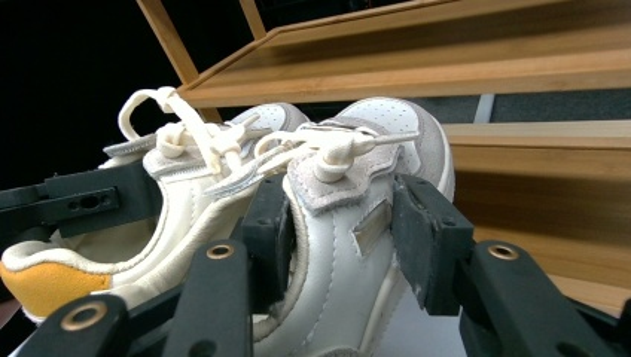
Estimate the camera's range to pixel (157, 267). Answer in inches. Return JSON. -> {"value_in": 4.1}
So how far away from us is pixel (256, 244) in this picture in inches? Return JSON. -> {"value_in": 2.8}
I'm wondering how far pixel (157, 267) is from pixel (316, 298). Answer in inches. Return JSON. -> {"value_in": 2.2}
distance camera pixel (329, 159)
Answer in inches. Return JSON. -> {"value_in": 3.4}
